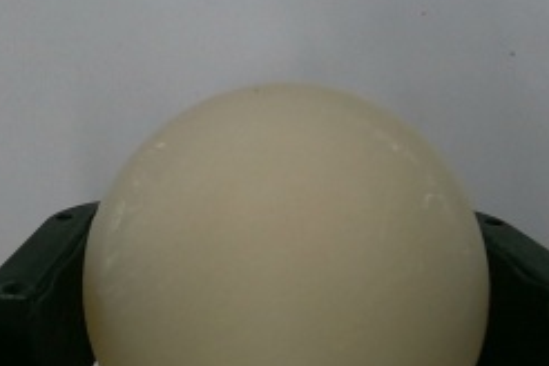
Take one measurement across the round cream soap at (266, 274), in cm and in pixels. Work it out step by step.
Physical span: about 6.1 cm
Edge pixels: (85, 274), (485, 274)
Span in pixels = 485 - 85 = 400 px
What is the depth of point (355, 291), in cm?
6.6
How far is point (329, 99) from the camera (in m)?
0.074
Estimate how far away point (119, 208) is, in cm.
7.4
